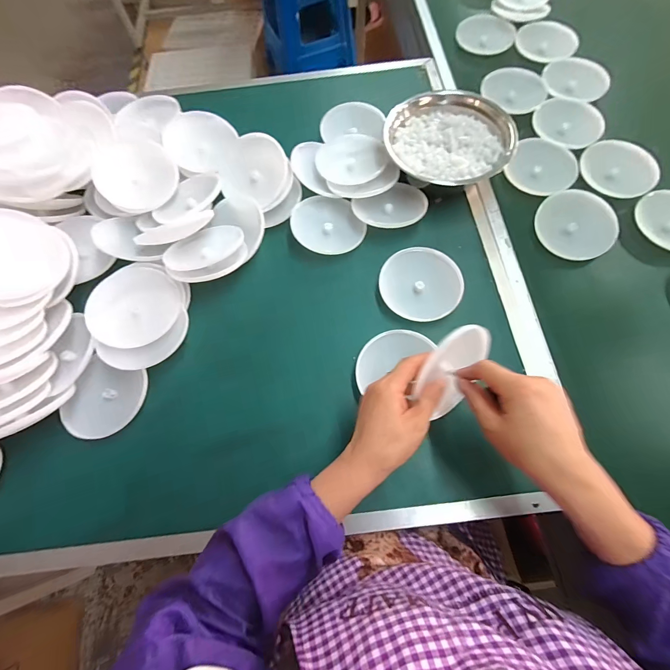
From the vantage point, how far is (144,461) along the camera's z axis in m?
0.397

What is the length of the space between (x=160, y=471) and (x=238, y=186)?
0.427 meters

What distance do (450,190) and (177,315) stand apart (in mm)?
454

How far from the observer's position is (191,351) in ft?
1.545

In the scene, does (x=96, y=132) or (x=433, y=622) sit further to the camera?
(x=96, y=132)

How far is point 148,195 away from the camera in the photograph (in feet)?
1.636

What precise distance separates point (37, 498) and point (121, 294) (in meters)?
0.257

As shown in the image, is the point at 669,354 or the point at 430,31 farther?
the point at 430,31

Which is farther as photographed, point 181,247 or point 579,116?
point 579,116

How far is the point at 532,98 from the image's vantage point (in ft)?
1.916

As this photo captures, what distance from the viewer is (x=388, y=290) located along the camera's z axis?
1.582 ft

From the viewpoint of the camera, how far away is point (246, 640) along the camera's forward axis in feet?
0.805

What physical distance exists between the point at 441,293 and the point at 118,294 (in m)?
0.437

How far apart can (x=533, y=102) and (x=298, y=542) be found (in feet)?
2.548

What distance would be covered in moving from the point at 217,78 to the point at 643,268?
1984 mm

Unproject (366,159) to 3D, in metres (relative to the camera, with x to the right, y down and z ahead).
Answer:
(0.051, -0.282, 0.519)

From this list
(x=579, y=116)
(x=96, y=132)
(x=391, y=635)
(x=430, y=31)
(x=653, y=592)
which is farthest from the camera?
(x=430, y=31)

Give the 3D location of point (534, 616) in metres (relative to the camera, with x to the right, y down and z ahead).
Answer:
(0.150, 0.211, 0.242)

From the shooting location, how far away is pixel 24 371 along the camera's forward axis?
0.389 metres

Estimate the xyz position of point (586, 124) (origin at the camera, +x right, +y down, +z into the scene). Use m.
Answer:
(0.434, -0.363, 0.556)

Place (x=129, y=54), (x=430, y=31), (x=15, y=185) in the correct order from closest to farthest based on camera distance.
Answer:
(x=15, y=185), (x=430, y=31), (x=129, y=54)

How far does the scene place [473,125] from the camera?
1.640 feet

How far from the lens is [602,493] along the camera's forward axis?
24.7cm
